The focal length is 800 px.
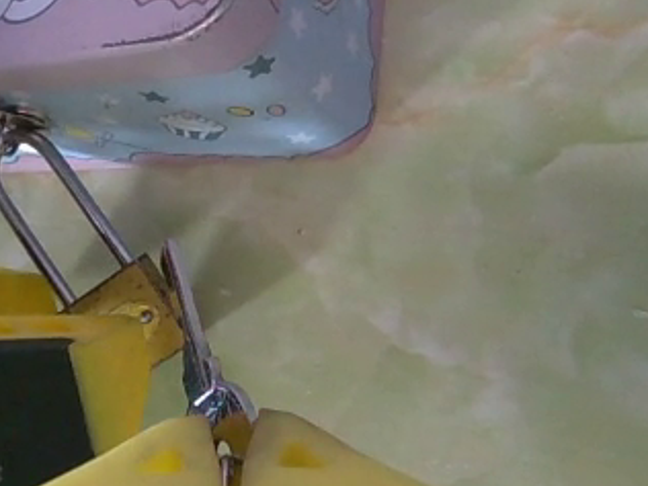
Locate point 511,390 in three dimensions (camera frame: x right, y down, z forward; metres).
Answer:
(0.039, 0.031, 0.180)

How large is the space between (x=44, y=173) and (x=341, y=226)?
10.8 cm

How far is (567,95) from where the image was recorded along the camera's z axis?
190mm

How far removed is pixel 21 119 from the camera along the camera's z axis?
7.72 inches

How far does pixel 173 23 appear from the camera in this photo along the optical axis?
0.145m

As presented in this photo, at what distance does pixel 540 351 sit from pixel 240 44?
0.297ft

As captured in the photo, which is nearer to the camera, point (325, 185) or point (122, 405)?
point (122, 405)

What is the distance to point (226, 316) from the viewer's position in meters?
0.212

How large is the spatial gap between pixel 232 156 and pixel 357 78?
4.5 centimetres

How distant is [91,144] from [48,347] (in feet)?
0.294

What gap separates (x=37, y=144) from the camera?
20.1 centimetres

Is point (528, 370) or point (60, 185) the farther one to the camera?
point (60, 185)

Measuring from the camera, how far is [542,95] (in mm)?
192

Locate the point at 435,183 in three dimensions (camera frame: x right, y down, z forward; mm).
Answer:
(26, -15, 197)

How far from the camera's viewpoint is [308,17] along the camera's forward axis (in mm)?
169

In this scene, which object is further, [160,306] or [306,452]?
[160,306]

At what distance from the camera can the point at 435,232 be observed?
19.5cm
